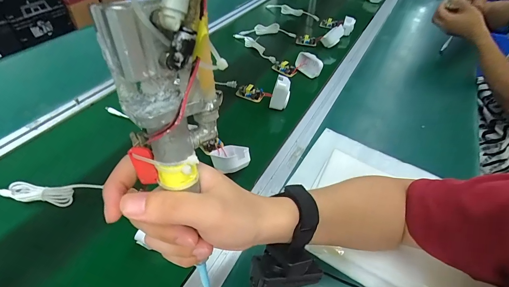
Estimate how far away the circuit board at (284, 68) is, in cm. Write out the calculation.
Endpoints: (275, 62), (295, 74)
True span ≈ 6.1 cm
Span in pixels = √((295 − 275)² + (74 − 62)²) = 23 px
Focal length ≈ 270 px
Distance = focal length × true span ÷ span in pixels = 270 × 6.1 ÷ 23 = 71.6 cm
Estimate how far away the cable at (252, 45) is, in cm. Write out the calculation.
Endpoints: (233, 34), (276, 61)
True span ≈ 14.5 cm
Span in pixels = √((276 − 233)² + (61 − 34)²) = 51 px
Distance = focal length × true span ÷ span in pixels = 270 × 14.5 ÷ 51 = 76.8 cm
